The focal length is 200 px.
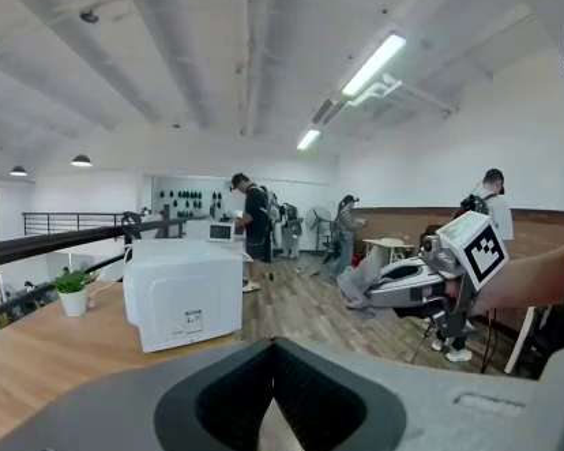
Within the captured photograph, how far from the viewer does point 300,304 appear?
2606mm

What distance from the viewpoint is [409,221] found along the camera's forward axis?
332.6 cm

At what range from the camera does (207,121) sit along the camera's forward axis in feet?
16.333

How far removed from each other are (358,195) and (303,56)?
3.231 meters

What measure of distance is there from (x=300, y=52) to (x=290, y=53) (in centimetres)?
14.4

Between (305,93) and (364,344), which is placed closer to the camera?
(364,344)

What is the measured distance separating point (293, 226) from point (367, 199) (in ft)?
5.928

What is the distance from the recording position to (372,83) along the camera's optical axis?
86.69 inches

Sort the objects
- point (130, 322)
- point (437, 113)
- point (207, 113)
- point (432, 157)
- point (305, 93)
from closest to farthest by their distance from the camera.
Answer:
point (130, 322)
point (437, 113)
point (432, 157)
point (305, 93)
point (207, 113)

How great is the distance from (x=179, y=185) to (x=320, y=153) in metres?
4.063

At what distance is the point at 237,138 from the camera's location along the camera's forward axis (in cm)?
528.5

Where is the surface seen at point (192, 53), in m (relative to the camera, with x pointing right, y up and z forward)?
(-1.366, 2.713, 2.556)

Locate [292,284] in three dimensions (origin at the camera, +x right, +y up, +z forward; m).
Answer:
(0.174, -0.984, 3.379)

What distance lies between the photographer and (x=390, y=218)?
3792mm

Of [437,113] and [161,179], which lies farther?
[161,179]

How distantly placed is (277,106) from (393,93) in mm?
2520

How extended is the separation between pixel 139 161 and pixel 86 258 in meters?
2.870

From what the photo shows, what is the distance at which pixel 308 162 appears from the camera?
5.601 meters

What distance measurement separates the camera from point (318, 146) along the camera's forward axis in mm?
5495

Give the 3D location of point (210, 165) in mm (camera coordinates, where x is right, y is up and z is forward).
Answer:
(-1894, 1612, 5229)

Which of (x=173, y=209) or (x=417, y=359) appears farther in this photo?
(x=173, y=209)

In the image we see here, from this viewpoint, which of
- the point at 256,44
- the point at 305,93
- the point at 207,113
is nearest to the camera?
the point at 256,44

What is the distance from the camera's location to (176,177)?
5250 mm
